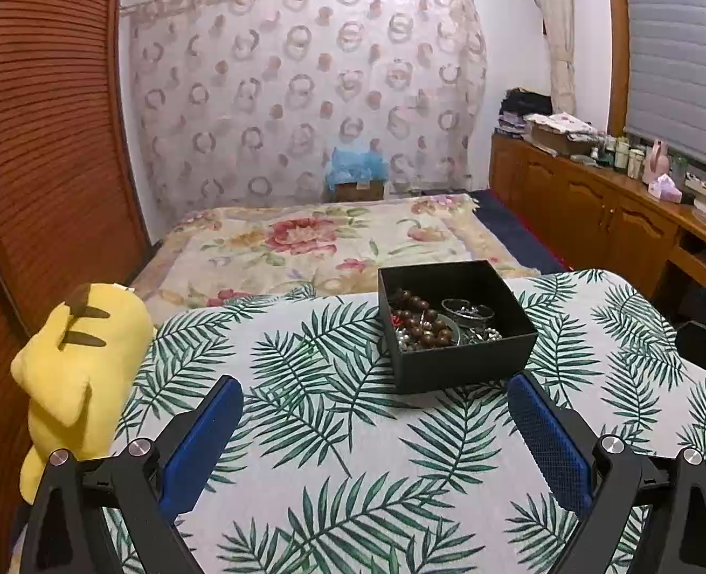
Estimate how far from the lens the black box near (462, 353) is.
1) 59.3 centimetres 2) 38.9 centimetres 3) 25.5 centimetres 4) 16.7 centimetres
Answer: 3
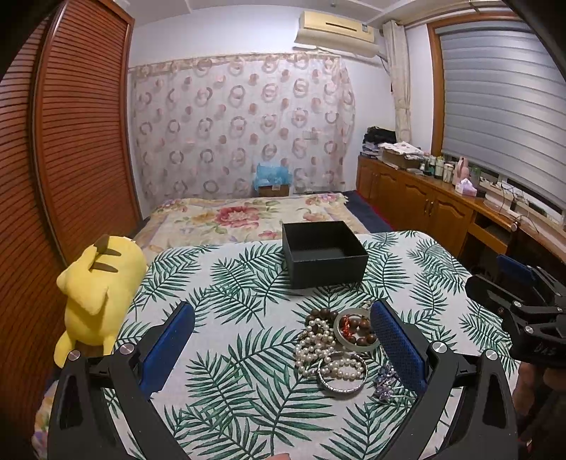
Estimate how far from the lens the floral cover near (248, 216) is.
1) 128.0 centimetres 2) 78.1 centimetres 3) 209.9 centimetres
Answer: 1
